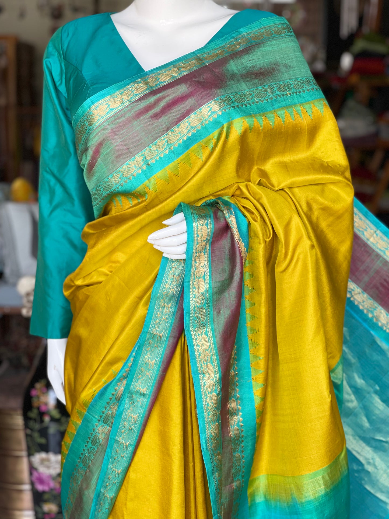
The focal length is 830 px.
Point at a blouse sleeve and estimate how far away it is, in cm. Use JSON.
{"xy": [57, 204], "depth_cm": 138.0}
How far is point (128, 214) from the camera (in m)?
1.246
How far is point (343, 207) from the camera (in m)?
1.252
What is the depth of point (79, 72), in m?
1.274
